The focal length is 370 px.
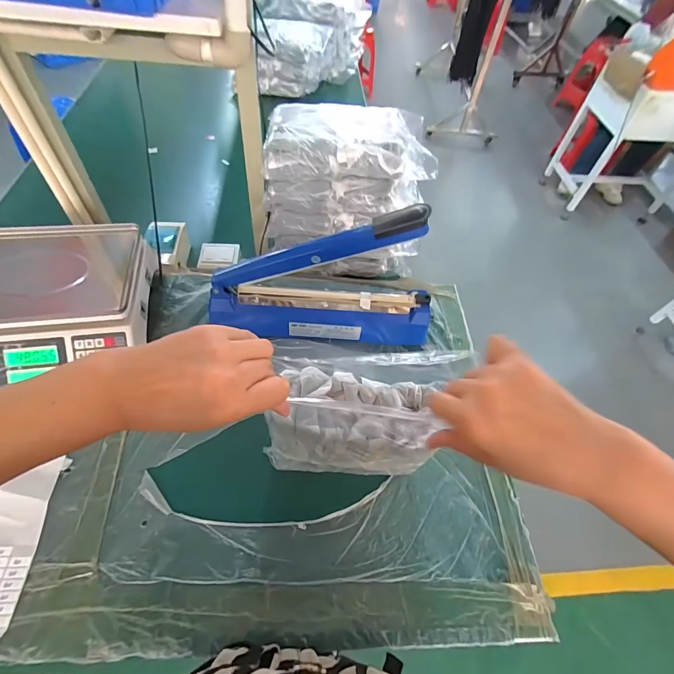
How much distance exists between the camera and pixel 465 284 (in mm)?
2435

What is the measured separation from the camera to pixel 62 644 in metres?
0.422

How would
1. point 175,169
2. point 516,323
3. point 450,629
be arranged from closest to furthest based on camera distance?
point 450,629 → point 175,169 → point 516,323

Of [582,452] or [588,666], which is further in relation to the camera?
[588,666]

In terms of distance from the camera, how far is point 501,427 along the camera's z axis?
251 mm

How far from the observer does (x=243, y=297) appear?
641 mm

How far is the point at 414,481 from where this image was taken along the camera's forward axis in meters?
0.559

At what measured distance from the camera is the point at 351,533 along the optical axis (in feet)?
1.680

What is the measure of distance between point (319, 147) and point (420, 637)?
2.449ft

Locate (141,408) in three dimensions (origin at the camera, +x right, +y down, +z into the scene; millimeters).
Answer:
(-129, 48, 244)

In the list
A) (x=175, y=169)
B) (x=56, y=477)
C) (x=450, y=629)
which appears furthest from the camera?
(x=175, y=169)

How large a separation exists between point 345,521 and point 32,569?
39.9cm

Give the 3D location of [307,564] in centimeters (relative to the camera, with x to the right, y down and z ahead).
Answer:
(-3.9, 30.2, 48.9)

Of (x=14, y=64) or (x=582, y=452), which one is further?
(x=14, y=64)

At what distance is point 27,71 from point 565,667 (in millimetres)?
1850

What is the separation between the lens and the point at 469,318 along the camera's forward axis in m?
2.430

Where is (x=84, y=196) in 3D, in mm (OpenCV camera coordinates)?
(-480, -268, 701)

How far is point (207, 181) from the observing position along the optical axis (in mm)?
1413

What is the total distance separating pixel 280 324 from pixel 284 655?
45.7 centimetres

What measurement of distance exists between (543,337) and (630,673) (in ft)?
4.916

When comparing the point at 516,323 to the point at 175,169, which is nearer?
the point at 175,169

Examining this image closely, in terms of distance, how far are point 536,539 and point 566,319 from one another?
121.1 centimetres

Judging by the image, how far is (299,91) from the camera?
140.4 centimetres
